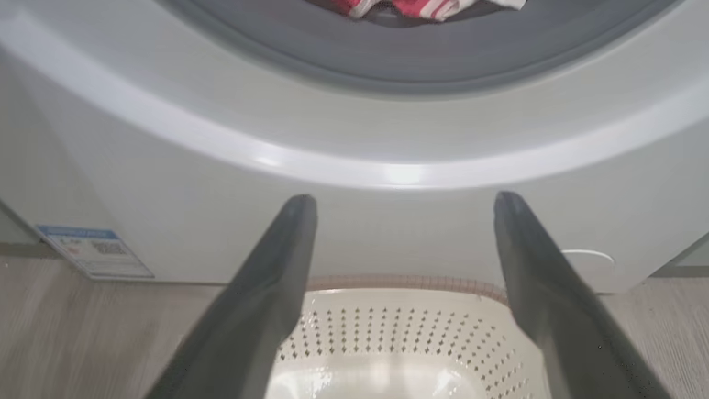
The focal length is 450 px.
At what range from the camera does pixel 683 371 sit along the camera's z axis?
500 mm

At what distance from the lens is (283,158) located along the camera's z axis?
13.44 inches

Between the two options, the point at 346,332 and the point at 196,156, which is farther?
the point at 346,332

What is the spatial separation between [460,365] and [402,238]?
0.187m

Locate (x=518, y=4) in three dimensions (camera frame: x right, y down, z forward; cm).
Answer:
(10.8, -12.9, 27.9)

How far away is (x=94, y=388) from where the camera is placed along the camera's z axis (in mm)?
512

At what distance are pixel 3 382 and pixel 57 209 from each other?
0.814 feet

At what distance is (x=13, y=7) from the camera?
25.8 cm

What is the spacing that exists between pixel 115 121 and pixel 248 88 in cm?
8.6

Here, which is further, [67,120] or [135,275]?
[135,275]

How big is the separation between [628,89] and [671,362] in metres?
0.421

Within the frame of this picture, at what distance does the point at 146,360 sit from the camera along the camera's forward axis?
52.4 cm

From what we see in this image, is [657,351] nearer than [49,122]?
No

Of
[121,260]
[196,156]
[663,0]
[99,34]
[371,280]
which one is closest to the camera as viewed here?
[663,0]

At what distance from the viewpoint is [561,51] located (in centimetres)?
25.2

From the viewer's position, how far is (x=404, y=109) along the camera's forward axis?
1.003 ft

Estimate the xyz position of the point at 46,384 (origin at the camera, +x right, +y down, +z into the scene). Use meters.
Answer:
(-0.323, 0.195, 0.516)

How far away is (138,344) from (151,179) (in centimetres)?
26.5

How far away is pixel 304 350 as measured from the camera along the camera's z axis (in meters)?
0.498

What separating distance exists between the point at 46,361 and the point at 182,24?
1.474 feet

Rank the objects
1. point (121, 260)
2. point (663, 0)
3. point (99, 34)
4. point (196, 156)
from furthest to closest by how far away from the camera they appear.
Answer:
point (121, 260)
point (196, 156)
point (99, 34)
point (663, 0)

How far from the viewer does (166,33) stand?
10.62 inches

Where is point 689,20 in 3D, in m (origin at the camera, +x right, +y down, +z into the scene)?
(0.191, -0.103, 0.227)
